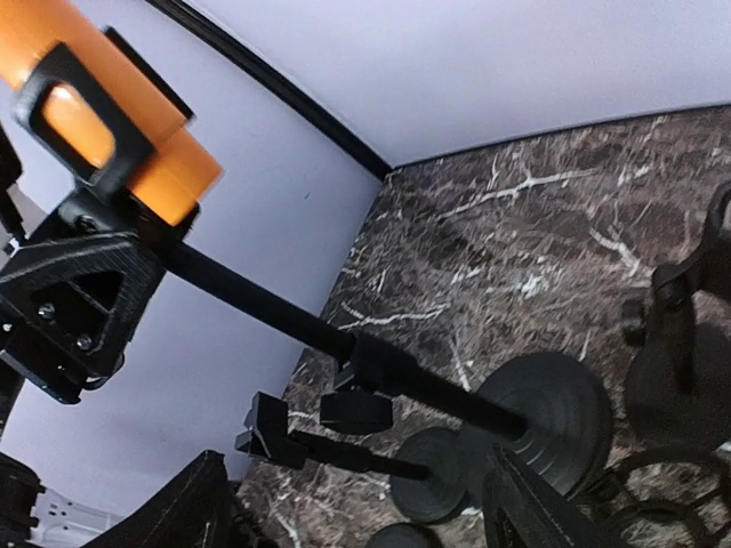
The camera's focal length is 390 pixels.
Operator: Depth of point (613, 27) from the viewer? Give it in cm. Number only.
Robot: 32.2
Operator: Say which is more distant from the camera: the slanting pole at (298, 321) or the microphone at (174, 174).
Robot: slanting pole
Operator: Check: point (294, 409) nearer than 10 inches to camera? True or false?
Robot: False
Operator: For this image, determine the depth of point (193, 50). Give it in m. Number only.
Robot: 0.605
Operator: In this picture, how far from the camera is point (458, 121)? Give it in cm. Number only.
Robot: 60.8
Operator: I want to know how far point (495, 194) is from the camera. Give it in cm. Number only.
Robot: 52.8
